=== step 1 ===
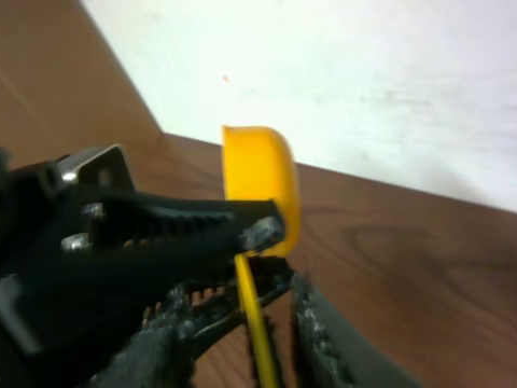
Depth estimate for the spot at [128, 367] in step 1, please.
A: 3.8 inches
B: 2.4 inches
B
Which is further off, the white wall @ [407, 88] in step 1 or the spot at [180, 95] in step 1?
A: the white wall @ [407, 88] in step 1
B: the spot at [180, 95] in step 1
B
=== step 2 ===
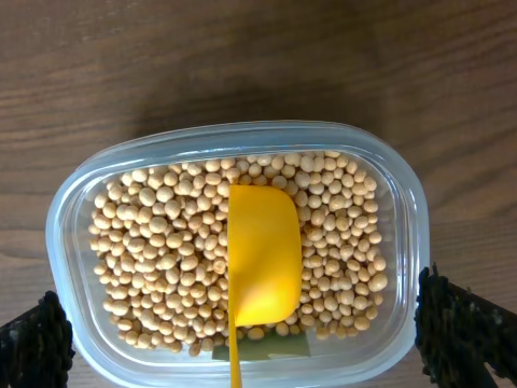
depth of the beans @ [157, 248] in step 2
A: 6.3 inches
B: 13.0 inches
A
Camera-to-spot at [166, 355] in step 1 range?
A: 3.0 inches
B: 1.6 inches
A
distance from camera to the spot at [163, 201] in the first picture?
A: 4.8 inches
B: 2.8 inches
A
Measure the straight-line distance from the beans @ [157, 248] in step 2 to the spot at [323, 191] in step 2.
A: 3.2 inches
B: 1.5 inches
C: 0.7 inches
A
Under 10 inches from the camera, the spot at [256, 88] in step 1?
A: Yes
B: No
B
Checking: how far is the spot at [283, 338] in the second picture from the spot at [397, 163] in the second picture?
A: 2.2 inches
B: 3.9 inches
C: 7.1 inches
B
